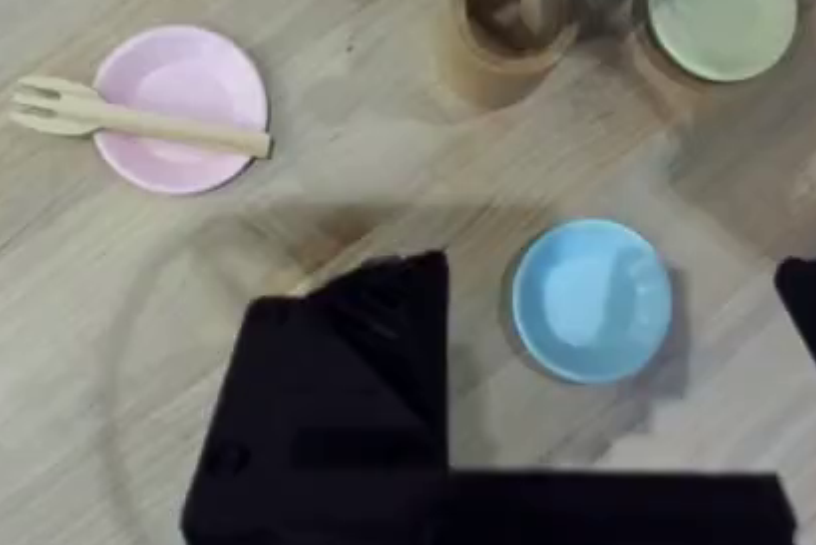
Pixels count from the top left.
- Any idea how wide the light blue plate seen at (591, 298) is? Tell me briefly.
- The light blue plate seen at (591, 298): about 0.079 m.
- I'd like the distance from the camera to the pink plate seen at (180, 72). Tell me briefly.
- Maybe 0.342 m.
